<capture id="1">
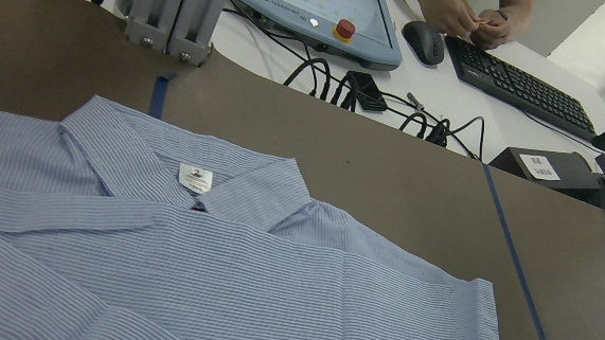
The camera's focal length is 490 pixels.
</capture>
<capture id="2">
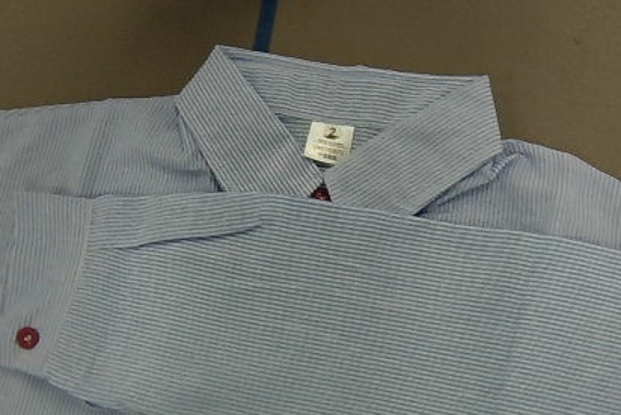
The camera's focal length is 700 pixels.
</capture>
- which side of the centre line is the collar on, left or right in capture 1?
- left
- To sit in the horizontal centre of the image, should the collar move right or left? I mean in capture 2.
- left
